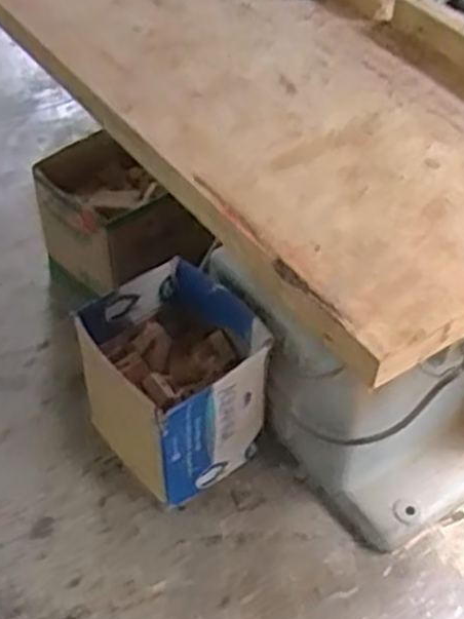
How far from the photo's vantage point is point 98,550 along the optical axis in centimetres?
146.6

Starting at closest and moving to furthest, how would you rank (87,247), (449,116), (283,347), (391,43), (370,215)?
1. (370,215)
2. (449,116)
3. (391,43)
4. (283,347)
5. (87,247)

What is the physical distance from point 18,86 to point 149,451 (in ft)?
4.702

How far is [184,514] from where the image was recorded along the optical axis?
1.518 meters

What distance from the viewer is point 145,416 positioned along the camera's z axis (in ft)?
5.115

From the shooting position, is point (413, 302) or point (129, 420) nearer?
point (413, 302)

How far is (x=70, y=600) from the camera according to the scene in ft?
4.536

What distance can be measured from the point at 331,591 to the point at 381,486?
8.63 inches

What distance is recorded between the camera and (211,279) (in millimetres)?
1552

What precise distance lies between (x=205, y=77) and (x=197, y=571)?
0.853 metres

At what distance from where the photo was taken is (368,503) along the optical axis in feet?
4.959

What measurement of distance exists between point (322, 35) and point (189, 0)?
0.692 ft

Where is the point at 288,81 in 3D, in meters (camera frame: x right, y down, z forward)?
(0.071, -0.277, 1.022)

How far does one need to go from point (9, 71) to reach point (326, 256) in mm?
2087

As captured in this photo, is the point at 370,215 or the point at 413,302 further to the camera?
the point at 370,215

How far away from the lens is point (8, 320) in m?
1.799

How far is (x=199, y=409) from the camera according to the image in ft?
4.429

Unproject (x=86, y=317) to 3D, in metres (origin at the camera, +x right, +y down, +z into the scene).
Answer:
(-0.260, 0.016, 1.505)

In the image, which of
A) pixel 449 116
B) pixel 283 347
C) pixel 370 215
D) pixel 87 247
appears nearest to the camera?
pixel 370 215

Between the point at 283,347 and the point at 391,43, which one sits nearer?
the point at 391,43

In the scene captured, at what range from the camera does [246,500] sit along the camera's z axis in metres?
1.542

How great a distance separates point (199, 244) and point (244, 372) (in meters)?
0.417

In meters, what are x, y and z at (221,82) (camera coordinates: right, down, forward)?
(-0.012, -0.276, 1.028)
